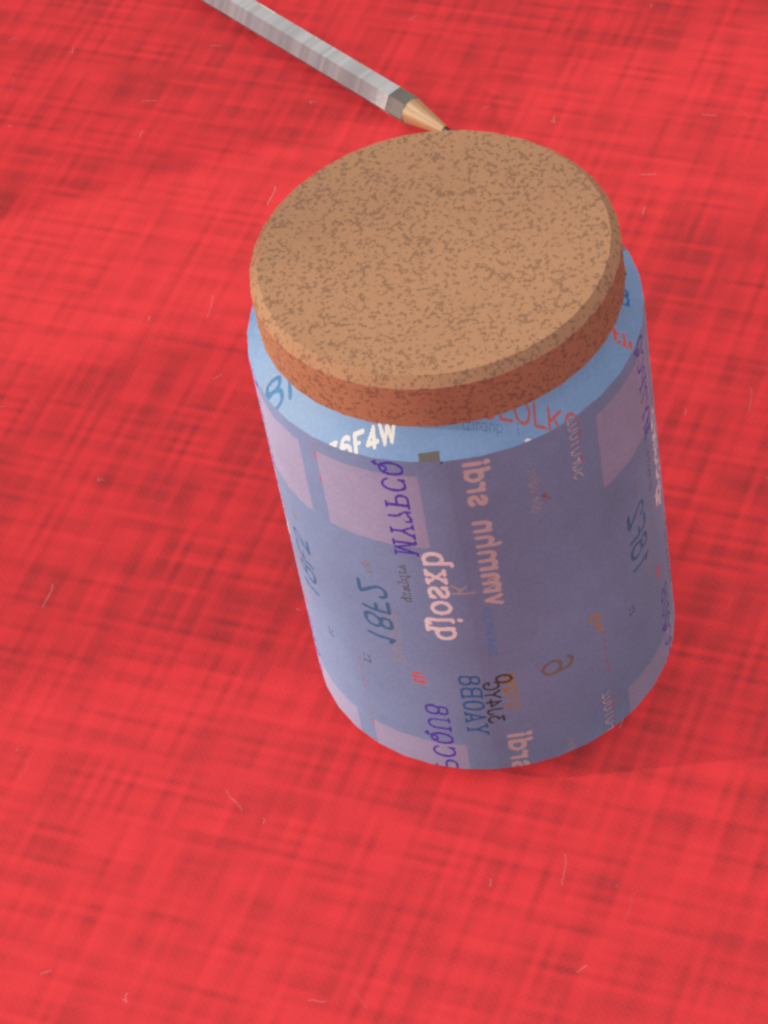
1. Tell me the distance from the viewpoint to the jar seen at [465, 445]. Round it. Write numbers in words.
Sixty-four centimetres.
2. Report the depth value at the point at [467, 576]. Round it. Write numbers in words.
Sixty-seven centimetres.
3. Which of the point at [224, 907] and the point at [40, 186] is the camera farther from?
The point at [40, 186].
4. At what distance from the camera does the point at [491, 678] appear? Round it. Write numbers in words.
Seventy centimetres.
